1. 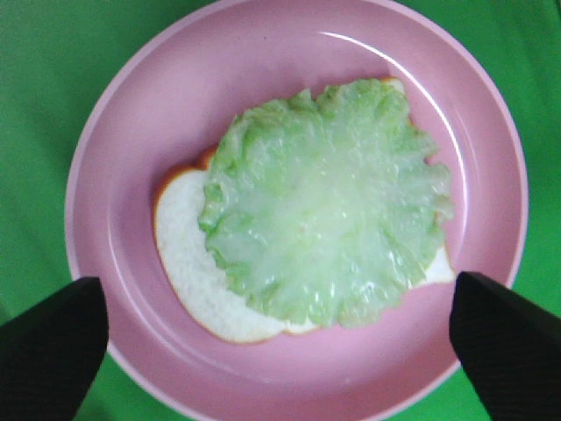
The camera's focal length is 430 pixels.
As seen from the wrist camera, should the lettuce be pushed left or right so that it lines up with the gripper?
Left
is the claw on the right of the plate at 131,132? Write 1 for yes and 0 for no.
1
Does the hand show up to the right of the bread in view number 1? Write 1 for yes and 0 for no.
1
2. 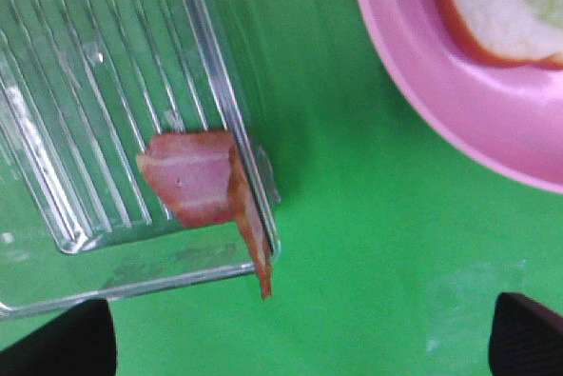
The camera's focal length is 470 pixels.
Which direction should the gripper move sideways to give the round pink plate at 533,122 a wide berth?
Left
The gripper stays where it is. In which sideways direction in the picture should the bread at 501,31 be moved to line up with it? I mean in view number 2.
Left
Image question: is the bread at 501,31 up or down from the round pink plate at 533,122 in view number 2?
Up
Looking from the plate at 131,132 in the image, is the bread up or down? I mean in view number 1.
Down
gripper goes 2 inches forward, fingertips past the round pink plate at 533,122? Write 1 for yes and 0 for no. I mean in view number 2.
0
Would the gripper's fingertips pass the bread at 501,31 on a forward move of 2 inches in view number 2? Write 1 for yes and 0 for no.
0
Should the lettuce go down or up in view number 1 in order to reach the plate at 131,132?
Up
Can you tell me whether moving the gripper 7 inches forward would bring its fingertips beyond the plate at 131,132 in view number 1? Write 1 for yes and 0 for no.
1
